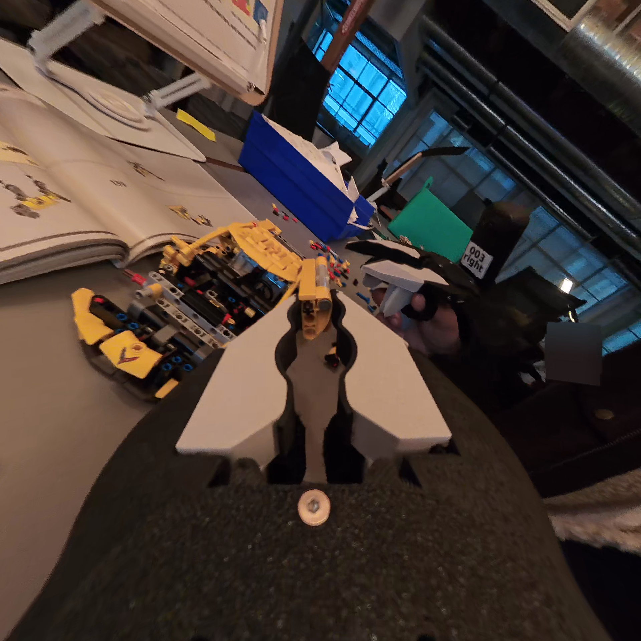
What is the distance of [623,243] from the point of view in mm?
4643

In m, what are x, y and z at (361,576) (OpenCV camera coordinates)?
(0.006, 0.040, 0.042)

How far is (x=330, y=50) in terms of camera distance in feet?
11.573

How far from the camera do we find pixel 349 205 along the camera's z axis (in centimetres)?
52.0

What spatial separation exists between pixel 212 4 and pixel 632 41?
3830 mm

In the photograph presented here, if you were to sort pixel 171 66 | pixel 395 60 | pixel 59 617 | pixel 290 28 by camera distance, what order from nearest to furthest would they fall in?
pixel 59 617, pixel 171 66, pixel 290 28, pixel 395 60

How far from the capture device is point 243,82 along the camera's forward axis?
0.379m

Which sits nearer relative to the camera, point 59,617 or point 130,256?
point 59,617

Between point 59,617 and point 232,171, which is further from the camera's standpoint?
point 232,171

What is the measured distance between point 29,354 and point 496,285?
162.2 centimetres

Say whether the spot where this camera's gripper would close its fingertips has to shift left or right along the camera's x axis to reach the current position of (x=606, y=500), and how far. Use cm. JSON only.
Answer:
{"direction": "right", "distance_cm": 25.1}

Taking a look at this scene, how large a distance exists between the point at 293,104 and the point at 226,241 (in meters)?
1.354

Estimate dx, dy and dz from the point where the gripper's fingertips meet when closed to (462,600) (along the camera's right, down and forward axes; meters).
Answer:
(0.021, 0.056, -0.113)

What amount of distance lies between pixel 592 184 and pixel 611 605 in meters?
6.221

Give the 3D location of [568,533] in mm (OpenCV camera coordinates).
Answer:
(196, 168, 213)

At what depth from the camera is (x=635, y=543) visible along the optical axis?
0.177 metres

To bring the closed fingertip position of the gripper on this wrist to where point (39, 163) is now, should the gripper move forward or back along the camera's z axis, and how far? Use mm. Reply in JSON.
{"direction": "forward", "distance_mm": 54}

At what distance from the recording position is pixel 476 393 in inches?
15.39

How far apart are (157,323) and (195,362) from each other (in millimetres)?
34

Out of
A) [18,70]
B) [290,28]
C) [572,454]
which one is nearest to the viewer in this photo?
[572,454]

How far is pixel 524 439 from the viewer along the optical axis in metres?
0.319

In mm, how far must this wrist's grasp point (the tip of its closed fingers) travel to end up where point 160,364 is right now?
100

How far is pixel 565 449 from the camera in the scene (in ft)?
0.907

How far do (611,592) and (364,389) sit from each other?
0.258m

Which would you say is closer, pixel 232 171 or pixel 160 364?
pixel 160 364

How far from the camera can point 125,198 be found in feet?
0.751

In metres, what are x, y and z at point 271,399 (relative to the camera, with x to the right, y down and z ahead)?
(-0.014, 0.022, 0.076)
